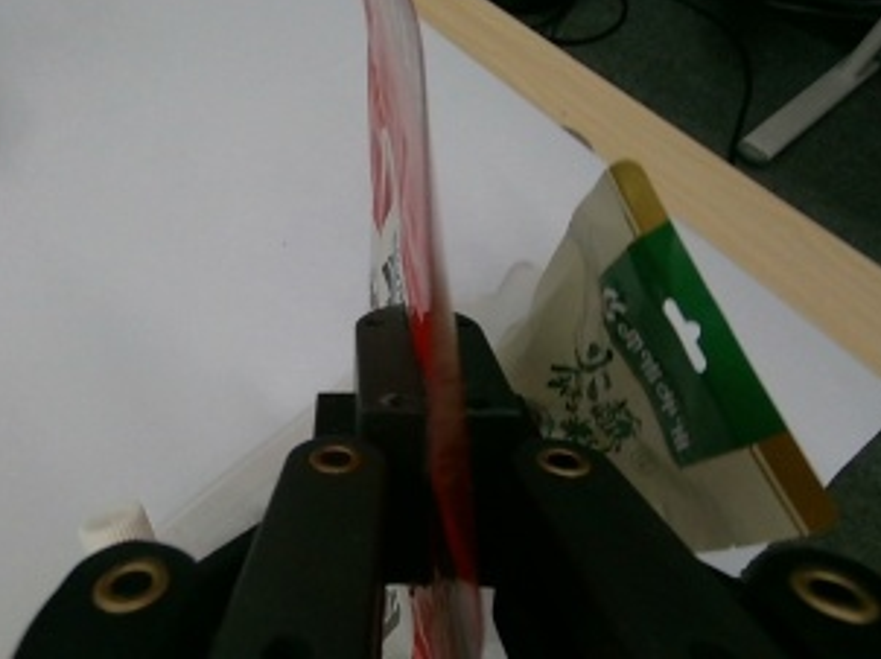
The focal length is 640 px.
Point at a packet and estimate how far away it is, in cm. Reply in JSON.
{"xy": [622, 357], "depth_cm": 23.9}
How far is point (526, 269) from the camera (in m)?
0.300
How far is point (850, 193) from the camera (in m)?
1.296
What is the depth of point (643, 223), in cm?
21.7
